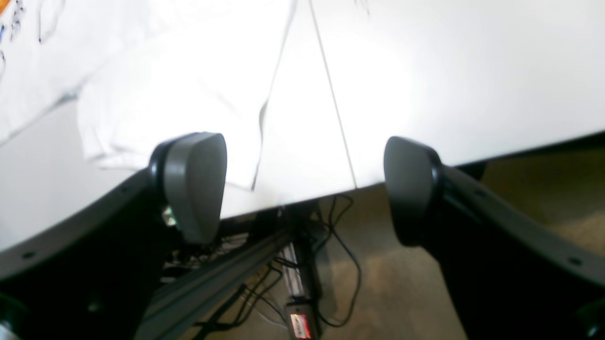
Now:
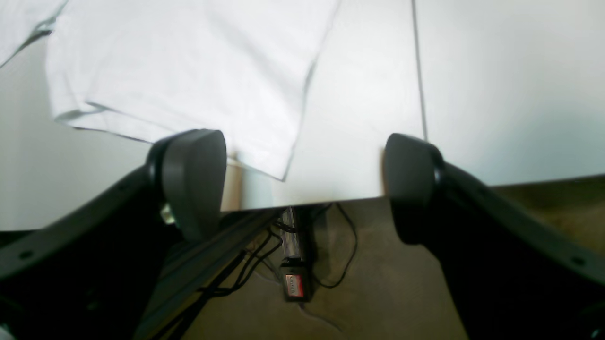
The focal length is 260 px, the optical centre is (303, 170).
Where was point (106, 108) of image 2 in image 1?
[123, 150]
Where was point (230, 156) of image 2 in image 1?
hidden
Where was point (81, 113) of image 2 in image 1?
[106, 155]
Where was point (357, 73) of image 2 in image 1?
[297, 108]
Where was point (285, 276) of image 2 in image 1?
[291, 317]
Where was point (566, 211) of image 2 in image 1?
[559, 225]
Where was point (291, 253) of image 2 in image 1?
[295, 290]
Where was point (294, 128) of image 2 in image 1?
[257, 149]
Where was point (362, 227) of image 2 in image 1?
[363, 258]
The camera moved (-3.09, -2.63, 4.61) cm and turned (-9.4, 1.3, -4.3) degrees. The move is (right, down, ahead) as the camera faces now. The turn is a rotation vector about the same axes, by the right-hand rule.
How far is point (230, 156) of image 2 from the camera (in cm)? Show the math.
In image 1: hidden, so can't triangulate
Estimated depth: about 15.2 cm
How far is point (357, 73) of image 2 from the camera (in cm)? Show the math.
In image 1: (297, 108)
Lens distortion: small
Without the rotation = (297, 108) rotated by (9.4, -1.3, 4.3) degrees = (297, 60)
Parallax in x = 297 - 357 = -60 px
Pixels from centre = 297 - 303 = -6 px
Depth = (focal length * move right - pixels from centre * move ahead) / parallax = (260 * (-3.09) - (-6) * 4.61) / (-60) = (-803.4 - (-27.66)) / (-60) = -775.74 / (-60) = 12.9 cm
